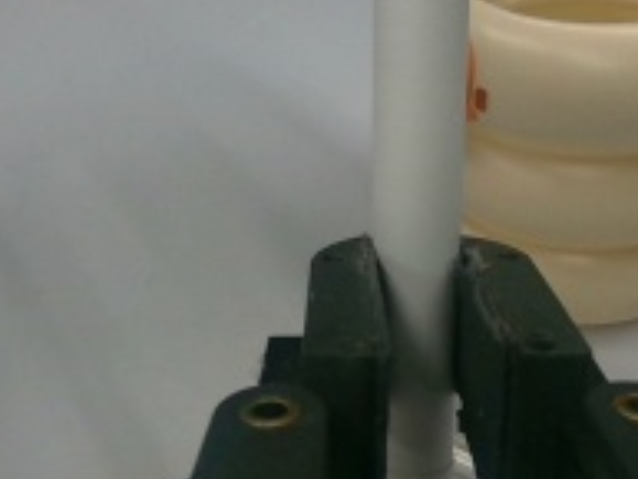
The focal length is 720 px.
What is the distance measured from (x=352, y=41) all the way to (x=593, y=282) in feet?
0.70

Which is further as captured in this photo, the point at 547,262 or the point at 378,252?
the point at 547,262

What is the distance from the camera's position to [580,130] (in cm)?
16.4

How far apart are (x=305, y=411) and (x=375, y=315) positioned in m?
0.01

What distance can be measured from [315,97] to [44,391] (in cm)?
17.6

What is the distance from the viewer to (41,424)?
0.734ft

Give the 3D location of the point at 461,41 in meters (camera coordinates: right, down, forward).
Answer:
(0.016, -0.022, 0.080)

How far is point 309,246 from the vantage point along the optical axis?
0.26 m

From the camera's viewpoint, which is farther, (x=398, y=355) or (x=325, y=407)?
(x=398, y=355)

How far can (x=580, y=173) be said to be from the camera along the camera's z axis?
0.18 m

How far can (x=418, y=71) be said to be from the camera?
0.08 metres

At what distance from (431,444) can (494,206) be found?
108mm

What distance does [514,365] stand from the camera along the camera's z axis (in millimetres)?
72

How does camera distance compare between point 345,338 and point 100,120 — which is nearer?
point 345,338

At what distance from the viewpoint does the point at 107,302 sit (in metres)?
0.26

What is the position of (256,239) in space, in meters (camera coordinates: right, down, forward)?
(-0.023, 0.000, 0.271)

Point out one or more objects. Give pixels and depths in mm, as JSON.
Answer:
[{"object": "bowl", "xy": [629, 74], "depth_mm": 153}]

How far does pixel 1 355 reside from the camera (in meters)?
0.25
